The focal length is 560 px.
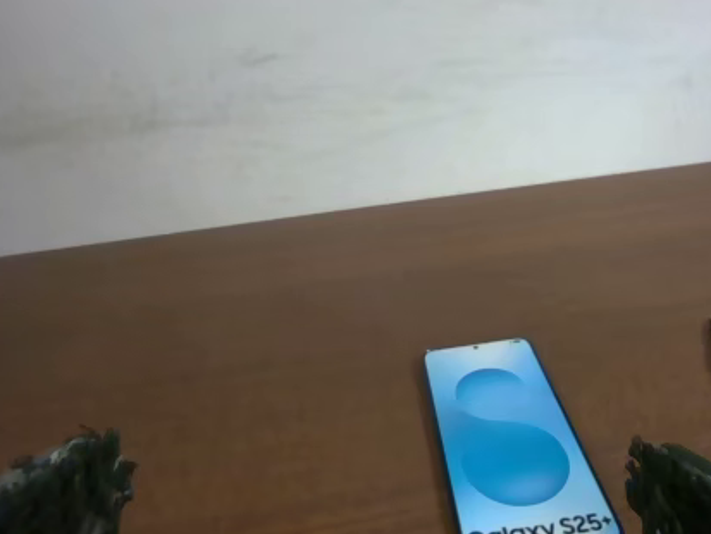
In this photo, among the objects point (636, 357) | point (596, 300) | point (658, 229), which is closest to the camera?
point (636, 357)

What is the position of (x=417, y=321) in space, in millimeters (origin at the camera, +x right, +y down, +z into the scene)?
(49, 42, 433)

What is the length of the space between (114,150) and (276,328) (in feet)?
0.950

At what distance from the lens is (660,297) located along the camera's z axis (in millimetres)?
418

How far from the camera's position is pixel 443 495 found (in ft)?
0.959

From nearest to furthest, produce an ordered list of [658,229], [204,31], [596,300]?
[596,300]
[658,229]
[204,31]

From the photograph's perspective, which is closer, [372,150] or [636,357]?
[636,357]

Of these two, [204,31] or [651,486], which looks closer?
[651,486]

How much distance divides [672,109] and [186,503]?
61.4 cm

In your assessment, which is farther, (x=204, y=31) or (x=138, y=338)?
(x=204, y=31)

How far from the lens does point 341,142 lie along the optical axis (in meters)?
0.601

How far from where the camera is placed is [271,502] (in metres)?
0.305

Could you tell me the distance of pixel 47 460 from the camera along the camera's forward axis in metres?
0.082

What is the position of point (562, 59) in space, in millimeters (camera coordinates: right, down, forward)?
(216, -217, 570)

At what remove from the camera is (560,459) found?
291mm

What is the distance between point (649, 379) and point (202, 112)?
47.5 centimetres

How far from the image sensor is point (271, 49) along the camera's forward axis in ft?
1.819

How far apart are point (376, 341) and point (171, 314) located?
0.188 metres

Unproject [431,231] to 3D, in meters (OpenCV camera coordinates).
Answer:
(0.077, -0.036, 0.562)

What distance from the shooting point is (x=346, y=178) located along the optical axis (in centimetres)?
62.0

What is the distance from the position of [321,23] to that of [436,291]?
28.8 centimetres

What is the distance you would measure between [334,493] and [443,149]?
0.410 metres

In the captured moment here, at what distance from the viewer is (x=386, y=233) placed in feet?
1.886
